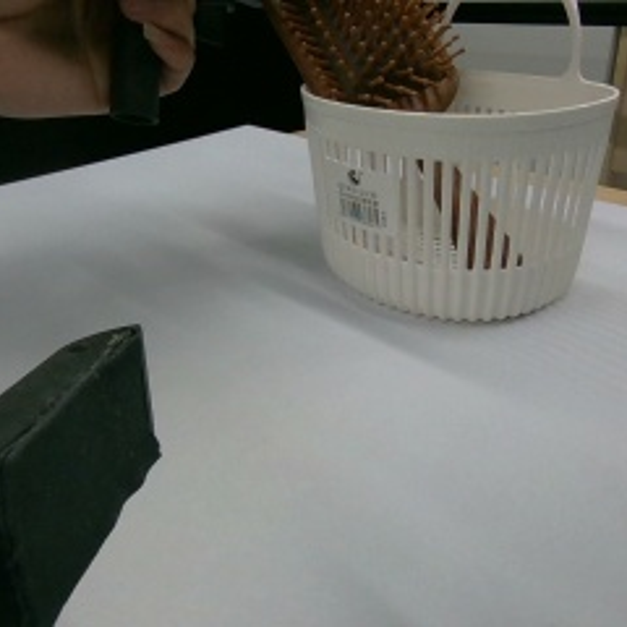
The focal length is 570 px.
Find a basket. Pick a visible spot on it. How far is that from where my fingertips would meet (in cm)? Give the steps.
Where the fingertips would meet: pixel (399, 346), depth ≈ 11.2 cm
Basket: pixel (453, 189), depth ≈ 24.4 cm
Ahead = object depth − fingertip depth = 24.4 − 11.2 = 13.2 cm
Right of the fingertips ≈ 3.4 cm
Down from the fingertips ≈ -6.0 cm
Straight-line distance = √(ahead² + right² + down²) = √(13.2² + 3.4² + (-6.0)²) = 14.9 cm
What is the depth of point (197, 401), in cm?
23.9
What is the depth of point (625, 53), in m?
1.296
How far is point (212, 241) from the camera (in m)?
0.385
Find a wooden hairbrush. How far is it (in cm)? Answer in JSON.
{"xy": [372, 48], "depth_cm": 30.1}
